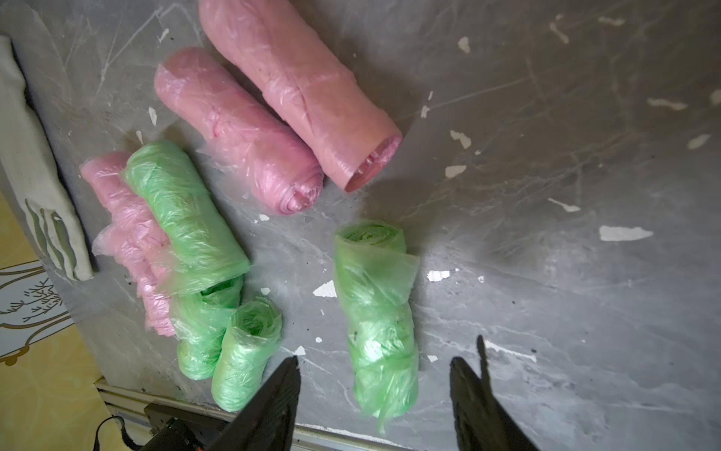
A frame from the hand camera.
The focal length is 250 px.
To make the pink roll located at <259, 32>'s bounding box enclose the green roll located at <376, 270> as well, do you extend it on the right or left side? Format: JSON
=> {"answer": "right"}
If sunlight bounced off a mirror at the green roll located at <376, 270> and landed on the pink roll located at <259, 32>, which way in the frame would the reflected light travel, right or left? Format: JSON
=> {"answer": "left"}
